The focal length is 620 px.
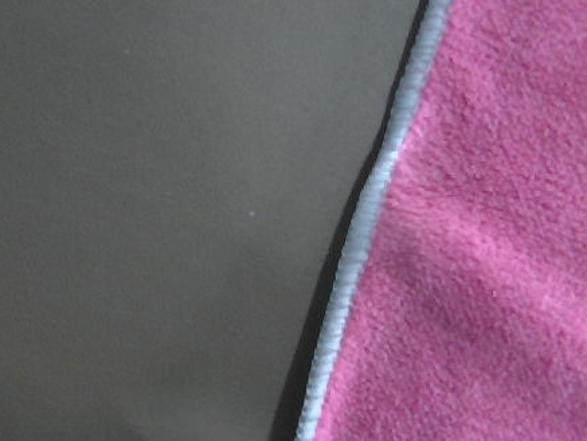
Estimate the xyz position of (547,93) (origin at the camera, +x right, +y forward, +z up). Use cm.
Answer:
(6.8, 17.1, 3.4)

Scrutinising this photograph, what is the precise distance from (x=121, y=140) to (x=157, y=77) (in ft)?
0.062

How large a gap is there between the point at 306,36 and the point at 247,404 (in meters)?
0.099

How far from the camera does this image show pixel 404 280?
0.168 metres

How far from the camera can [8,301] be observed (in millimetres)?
159

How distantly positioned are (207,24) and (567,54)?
0.317ft

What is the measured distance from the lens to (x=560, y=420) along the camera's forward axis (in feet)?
0.569

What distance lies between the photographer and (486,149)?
169mm

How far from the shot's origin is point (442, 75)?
0.168m

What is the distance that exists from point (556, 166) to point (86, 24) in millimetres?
130

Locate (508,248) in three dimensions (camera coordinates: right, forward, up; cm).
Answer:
(5.8, 17.0, -0.7)

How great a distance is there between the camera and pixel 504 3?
0.169 metres

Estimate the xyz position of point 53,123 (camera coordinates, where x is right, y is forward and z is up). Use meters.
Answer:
(-0.062, 0.159, 0.025)

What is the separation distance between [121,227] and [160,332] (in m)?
0.029

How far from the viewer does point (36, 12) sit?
0.517ft

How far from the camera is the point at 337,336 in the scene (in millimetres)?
167

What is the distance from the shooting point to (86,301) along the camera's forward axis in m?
0.161

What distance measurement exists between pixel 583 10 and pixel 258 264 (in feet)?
0.364
